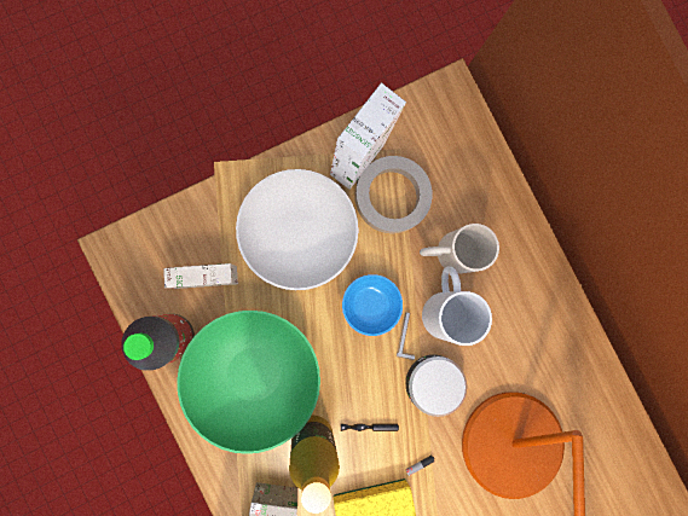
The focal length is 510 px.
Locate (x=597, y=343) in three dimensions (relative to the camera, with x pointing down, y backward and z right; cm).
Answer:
(13.2, -79.0, 39.2)

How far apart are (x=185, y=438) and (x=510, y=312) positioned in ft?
1.689

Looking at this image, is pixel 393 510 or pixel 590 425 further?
pixel 590 425

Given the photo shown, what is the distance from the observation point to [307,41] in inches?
61.70

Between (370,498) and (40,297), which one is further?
(40,297)

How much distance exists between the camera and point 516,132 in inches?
33.70

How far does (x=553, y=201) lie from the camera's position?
0.850 m

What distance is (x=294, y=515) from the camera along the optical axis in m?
0.664

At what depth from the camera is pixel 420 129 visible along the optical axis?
794 millimetres

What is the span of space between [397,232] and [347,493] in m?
0.385

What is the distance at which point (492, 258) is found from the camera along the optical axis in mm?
712

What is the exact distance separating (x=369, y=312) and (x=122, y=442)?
104.2cm

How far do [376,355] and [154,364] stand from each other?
12.28 inches

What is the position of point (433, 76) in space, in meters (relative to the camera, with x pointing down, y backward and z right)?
(-0.283, -0.802, 0.140)

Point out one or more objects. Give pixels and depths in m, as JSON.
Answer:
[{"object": "bottle", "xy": [314, 463], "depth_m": 0.573}, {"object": "bowl", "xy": [373, 305], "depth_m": 0.763}, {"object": "mug", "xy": [457, 314], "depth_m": 0.772}]

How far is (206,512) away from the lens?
144.2cm

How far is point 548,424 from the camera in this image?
0.756 m

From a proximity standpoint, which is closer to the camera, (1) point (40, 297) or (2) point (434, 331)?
(2) point (434, 331)
